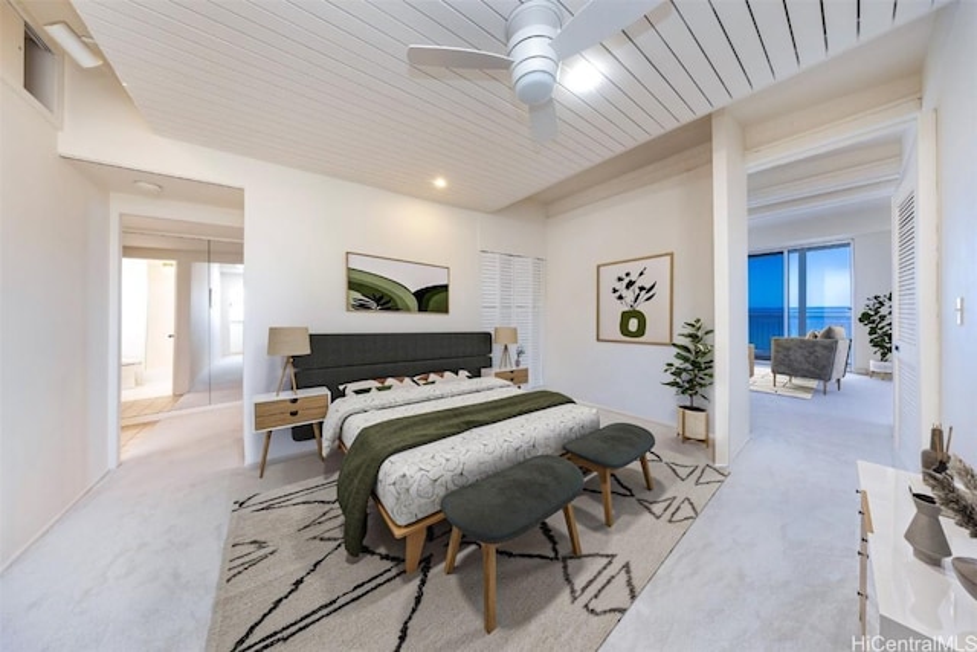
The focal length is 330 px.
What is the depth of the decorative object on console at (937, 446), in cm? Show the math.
Endpoints: (939, 425), (934, 472)
True size: about 15.2 cm
Size in the image = sqrt((939 - 934)^2 + (472 - 425)^2) = 47 px
Distance = focal length * true size / size in the image = 330 * 15.2 / 47 = 106.7 cm
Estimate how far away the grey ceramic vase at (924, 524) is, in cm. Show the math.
Endpoints: (914, 491), (933, 565)
True size: about 19.8 cm
Size in the image = sqrt((933 - 914)^2 + (565 - 491)^2) = 76 px
Distance = focal length * true size / size in the image = 330 * 19.8 / 76 = 86.0 cm
